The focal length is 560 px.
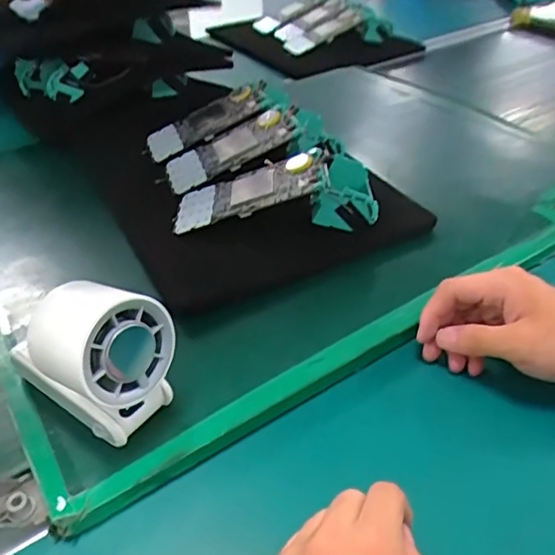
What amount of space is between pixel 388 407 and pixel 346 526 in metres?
0.142

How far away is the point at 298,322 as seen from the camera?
430 mm

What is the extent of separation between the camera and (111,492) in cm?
31.3

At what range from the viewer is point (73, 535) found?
305 mm

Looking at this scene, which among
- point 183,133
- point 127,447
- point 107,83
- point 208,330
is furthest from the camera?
point 107,83

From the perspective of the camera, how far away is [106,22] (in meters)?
0.720

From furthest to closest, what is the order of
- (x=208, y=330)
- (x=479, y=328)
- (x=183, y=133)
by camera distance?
(x=183, y=133) → (x=208, y=330) → (x=479, y=328)

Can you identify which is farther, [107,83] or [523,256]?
[107,83]

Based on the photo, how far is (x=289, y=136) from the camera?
529mm

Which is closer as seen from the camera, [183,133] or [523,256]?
[523,256]

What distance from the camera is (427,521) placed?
349 millimetres

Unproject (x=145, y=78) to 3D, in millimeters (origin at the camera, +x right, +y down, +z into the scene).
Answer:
(-170, -255, 720)

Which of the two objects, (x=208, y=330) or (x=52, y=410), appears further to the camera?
(x=208, y=330)

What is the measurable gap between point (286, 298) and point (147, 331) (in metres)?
0.163

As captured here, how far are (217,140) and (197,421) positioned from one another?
1.093 feet

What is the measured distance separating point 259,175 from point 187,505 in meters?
0.281

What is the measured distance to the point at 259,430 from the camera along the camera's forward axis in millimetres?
354

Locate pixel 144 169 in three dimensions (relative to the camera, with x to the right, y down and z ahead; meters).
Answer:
(-0.139, -0.113, 0.588)

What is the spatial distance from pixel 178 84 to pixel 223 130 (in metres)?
0.208

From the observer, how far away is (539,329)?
0.348m

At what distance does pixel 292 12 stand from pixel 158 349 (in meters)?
0.829

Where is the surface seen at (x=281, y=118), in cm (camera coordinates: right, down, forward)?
(0.4, -15.9, 56.0)

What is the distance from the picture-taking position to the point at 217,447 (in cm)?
34.2
